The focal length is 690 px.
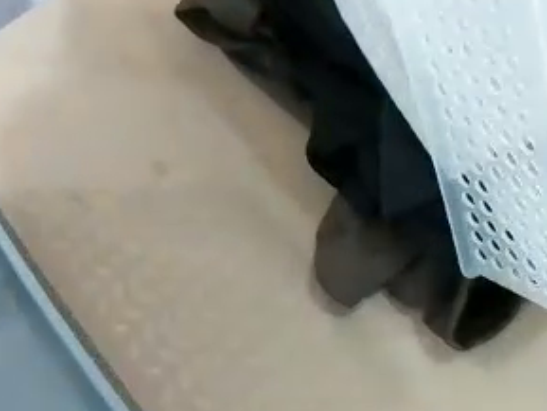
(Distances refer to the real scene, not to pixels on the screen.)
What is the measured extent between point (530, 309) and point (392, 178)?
0.14 m

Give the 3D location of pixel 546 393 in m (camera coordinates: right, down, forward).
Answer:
(0.165, 0.112, 0.381)

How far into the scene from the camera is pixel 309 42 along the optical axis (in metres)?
0.40

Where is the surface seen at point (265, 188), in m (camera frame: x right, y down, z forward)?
(-0.005, -0.011, 0.441)

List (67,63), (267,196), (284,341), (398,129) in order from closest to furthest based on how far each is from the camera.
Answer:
(398,129), (284,341), (267,196), (67,63)

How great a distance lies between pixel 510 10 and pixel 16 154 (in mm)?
350

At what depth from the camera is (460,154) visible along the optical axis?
0.31 metres

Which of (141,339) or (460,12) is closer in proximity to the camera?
(460,12)

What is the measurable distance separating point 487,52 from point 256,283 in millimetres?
213

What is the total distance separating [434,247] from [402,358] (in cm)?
7.1

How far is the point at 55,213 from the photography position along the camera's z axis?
440 millimetres

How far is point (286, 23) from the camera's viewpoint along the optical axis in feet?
1.34

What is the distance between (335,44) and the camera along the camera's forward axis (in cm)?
37.5

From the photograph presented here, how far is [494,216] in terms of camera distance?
1.026ft

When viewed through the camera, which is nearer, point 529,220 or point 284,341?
point 529,220

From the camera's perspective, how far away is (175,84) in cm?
47.6

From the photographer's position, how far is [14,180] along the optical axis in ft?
1.48

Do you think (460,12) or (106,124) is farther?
(106,124)

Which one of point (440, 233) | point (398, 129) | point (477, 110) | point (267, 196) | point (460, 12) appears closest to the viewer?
point (460, 12)

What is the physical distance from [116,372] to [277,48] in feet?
0.73

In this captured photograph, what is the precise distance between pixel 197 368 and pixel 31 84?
0.810ft

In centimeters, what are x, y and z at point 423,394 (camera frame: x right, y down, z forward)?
(8.8, 11.1, 38.5)

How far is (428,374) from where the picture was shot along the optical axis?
38.9cm
